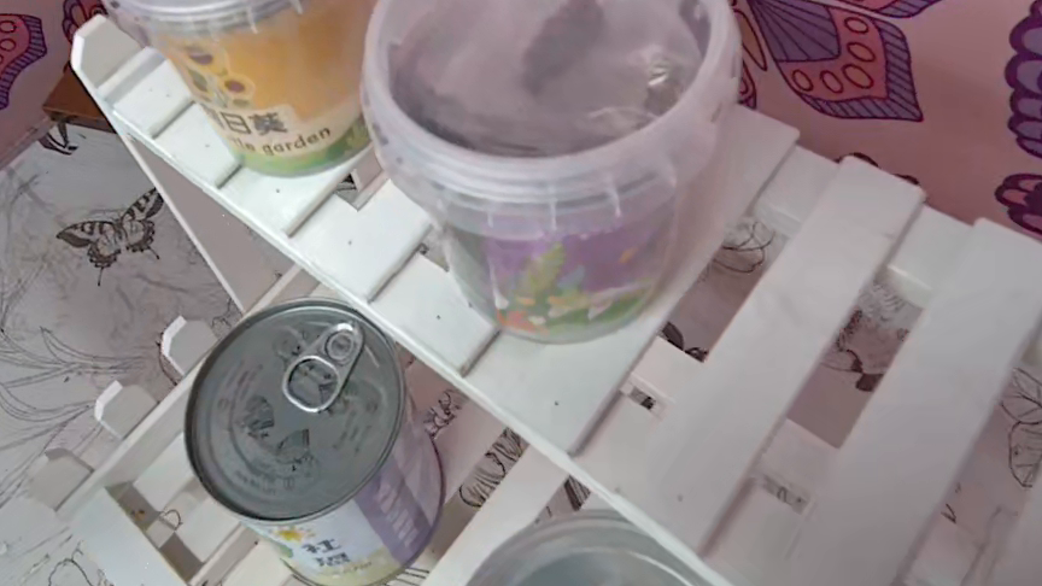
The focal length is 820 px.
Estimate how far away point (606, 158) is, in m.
0.130
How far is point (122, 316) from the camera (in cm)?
56.9
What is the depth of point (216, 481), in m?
0.260
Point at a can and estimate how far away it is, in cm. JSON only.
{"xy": [312, 452], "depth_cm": 25.9}
